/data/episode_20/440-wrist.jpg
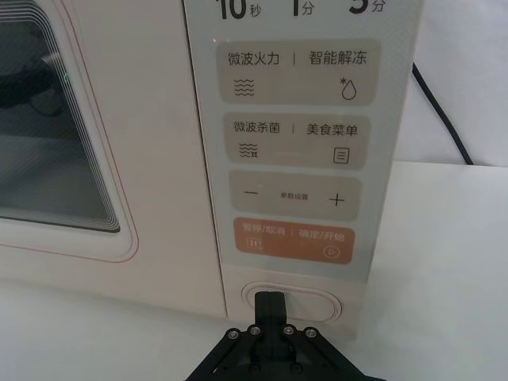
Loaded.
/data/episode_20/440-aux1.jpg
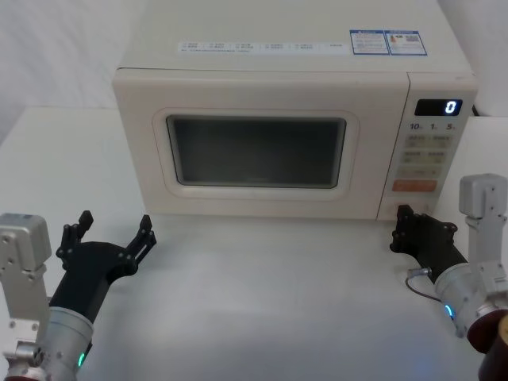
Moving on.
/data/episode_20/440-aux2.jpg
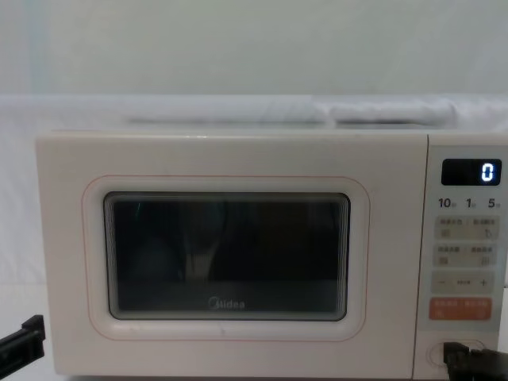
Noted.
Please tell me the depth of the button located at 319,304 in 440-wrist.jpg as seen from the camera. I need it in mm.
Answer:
177 mm.
